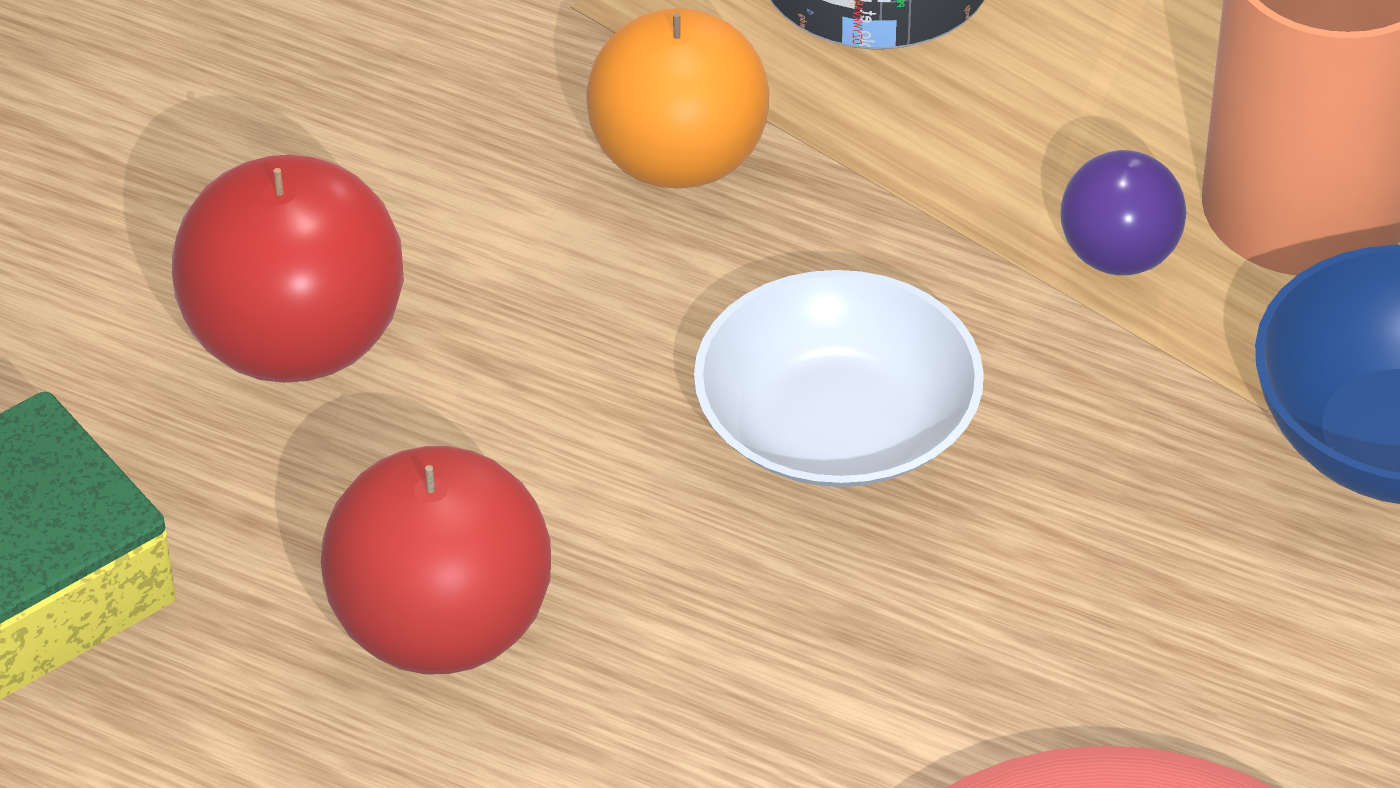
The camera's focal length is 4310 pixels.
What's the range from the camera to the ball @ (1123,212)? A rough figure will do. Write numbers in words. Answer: one hundred forty-five centimetres
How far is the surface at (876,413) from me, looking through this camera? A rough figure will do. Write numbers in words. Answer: one hundred forty-four centimetres
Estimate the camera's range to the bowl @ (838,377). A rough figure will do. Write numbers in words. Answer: one hundred forty-five centimetres
